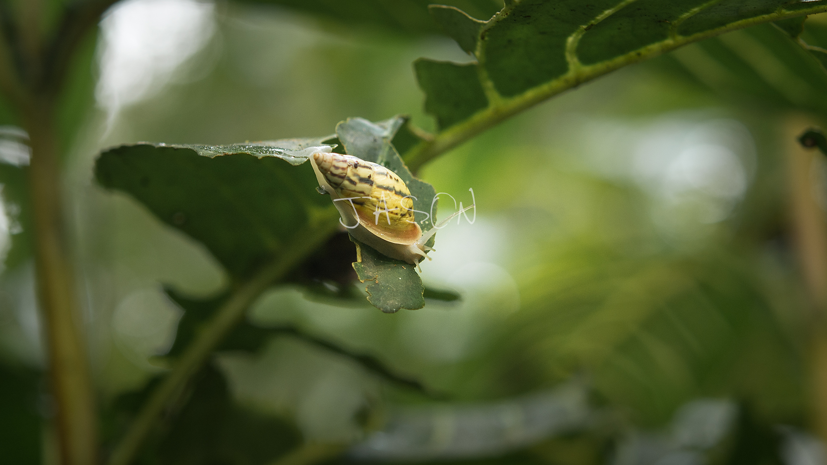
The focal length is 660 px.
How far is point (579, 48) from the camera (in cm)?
15.4
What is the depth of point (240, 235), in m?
0.173
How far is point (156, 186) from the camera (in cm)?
16.4
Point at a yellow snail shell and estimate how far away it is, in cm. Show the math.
Position in the image: (373, 205)
Edge pixels: (316, 152), (426, 256)
Span in pixels = sqrt((426 - 316)**2 + (256 - 152)**2) = 151 px
Actual span ~ 3.6 cm
Distance = focal length * actual span / span in pixels = 660 * 3.6 / 151 = 15.7 cm
